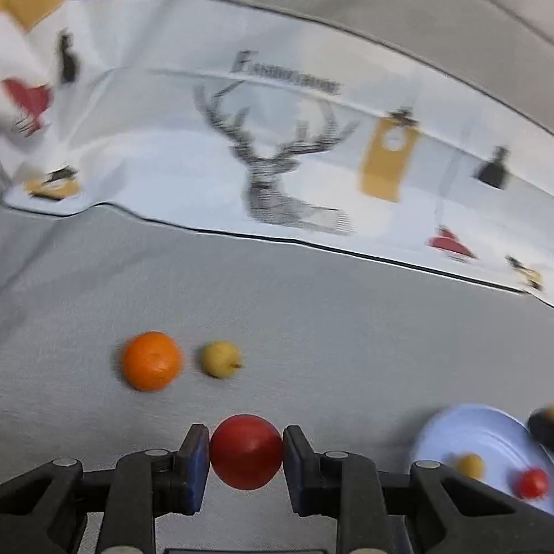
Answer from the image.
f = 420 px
- left or right: which way does the blue plate seen at (458, 431) go to reach the orange seen at (151, 360)?
= left
- Toward the red fruit seen at (245, 444) in the image: is the orange seen at (151, 360) moved up or down?
= down
- Looking at this image, is the orange seen at (151, 360) narrow enough for a gripper whose fingers open to 0.7 inches?
= No.
- In the picture, is the blue plate seen at (458, 431) further left or further right than the red fruit seen at (245, 444)?
= right
- Compared with the red fruit seen at (245, 444), is the orange seen at (151, 360) farther from the camera or closer to it?
= farther
